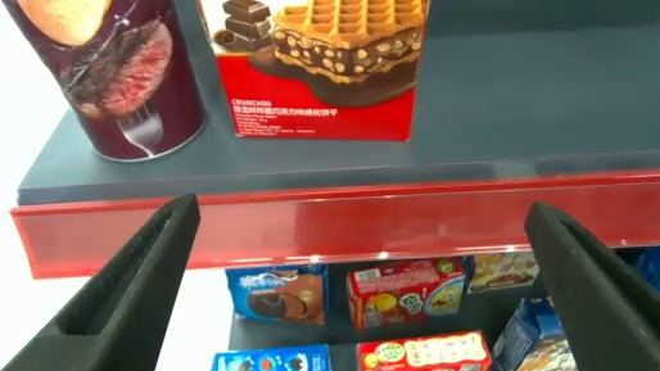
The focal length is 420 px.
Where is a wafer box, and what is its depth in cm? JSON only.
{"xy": [319, 57], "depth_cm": 19.0}
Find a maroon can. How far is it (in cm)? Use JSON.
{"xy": [107, 43], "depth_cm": 17.7}
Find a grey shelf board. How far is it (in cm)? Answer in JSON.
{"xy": [587, 89], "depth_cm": 24.8}
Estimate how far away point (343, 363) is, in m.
0.560
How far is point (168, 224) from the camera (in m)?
0.111
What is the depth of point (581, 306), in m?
0.099
